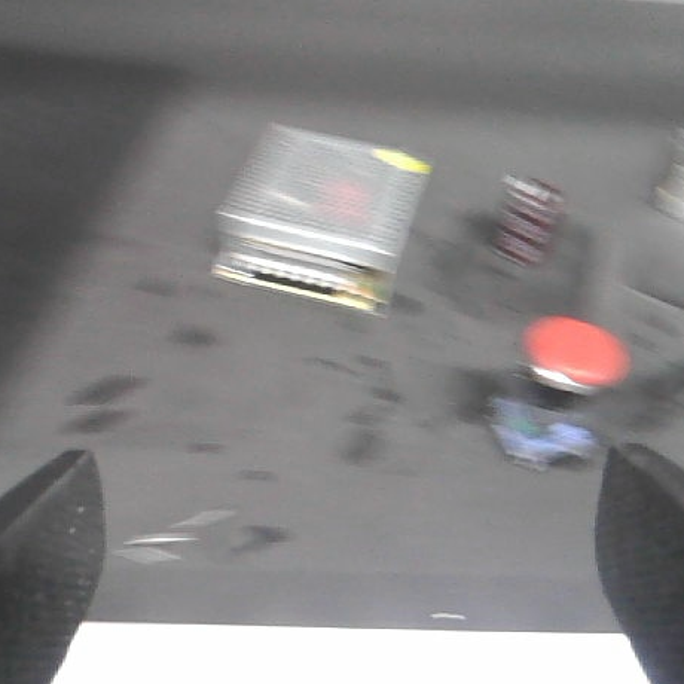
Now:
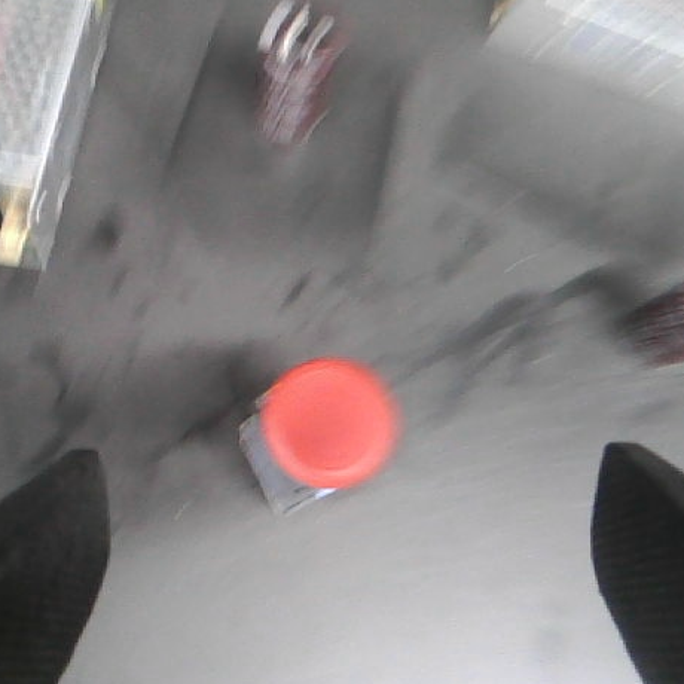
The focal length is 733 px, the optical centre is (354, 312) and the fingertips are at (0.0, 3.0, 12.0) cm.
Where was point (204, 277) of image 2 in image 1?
[471, 332]
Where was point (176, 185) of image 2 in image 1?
[451, 287]
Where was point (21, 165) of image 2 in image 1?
[380, 257]
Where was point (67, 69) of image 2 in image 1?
[410, 211]
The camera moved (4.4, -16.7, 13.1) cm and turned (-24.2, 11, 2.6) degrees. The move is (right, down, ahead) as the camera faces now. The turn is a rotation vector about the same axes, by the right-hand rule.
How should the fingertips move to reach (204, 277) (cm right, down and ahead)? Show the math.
In image 1: (471, 332)
Lens distortion: small
Corrected for the turn = (471, 332) rotated by (24.2, -11, -2.6) degrees = (324, 5)
Parallax in y = 5 - 277 = -272 px
Pixels from centre = 5 - 312 = -307 px
Depth = (focal length * move down - pixels from centre * move ahead) / parallax = (733 * (-16.7) - (-307) * 13.1) / (-272) = (-12241.1 - (-4021.7)) / (-272) = -8219.4 / (-272) = 30.2 cm
Right of the camera = (x - centre x) * depth / focal length = (204 - 354) * 30.2 / 733 = -6.2 cm
Down from the camera = (y - centre y) * depth / focal length = (277 - 312) * 30.2 / 733 = -1.4 cm
Offset = (right, down, depth) - fingertips = (-6.2, -1.4, 30.2) - (0.0, 3.0, 12.0) = (-6.2, -4.4, 18.2) cm
Between the fingers? no
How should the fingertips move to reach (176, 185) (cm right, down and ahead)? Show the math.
In image 1: (451, 287)
Lens distortion: small
Corrected for the turn = (451, 287) rotated by (24.2, -11, -2.6) degrees = (301, -49)
Parallax in y = -49 - 185 = -234 px
Pixels from centre = -49 - 312 = -361 px
Depth = (focal length * move down - pixels from centre * move ahead) / parallax = (733 * (-16.7) - (-361) * 13.1) / (-234) = (-12241.1 - (-4729.1)) / (-234) = -7512 / (-234) = 32.1 cm
Right of the camera = (x - centre x) * depth / focal length = (176 - 354) * 32.1 / 733 = -7.8 cm
Down from the camera = (y - centre y) * depth / focal length = (185 - 312) * 32.1 / 733 = -5.6 cm
Offset = (right, down, depth) - fingertips = (-7.8, -5.6, 32.1) - (0.0, 3.0, 12.0) = (-7.8, -8.6, 20.1) cm
Between the fingers? no
